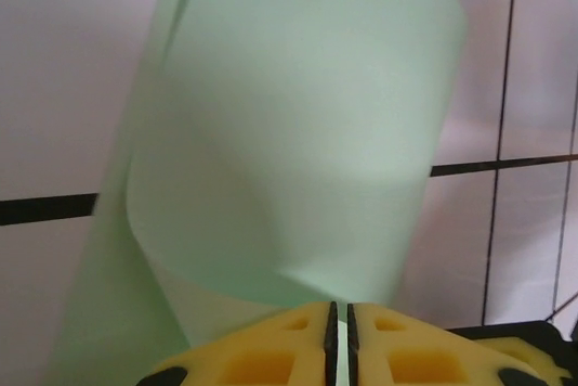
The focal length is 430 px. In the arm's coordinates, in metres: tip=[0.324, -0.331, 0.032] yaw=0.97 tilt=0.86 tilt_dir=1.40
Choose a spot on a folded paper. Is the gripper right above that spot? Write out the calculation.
Folded paper: pixel (296, 119)
Going straight down, the gripper lands at: (280, 292)
Offset right in the picture ≈ 0.005 m
Offset up in the picture ≈ 0.044 m
Picture right, in the arm's axes = (cos(yaw), sin(yaw)) = (cos(0.97), sin(0.97)) = (0.565, 0.825)
Picture up, in the arm's axes = (-sin(yaw), cos(yaw)) = (-0.825, 0.565)
Move = offset right × picture right + offset up × picture up = 0.005 × (0.565, 0.825) + 0.044 × (-0.825, 0.565) = (-0.033, 0.029) m
New position = tip + move = (0.324, -0.331) + (-0.033, 0.029) = (0.291, -0.302) m
Length of the move = √((-0.033)² + 0.029²) = 0.044 m
Lined up (within 0.02 m)? 0.044 ≥ 0.02, so no
